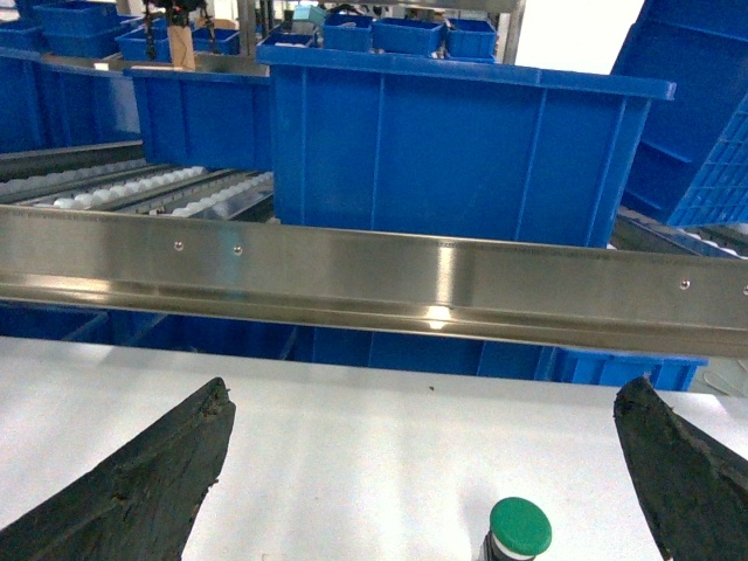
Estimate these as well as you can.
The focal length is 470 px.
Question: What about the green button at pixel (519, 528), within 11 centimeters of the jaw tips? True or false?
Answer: False.

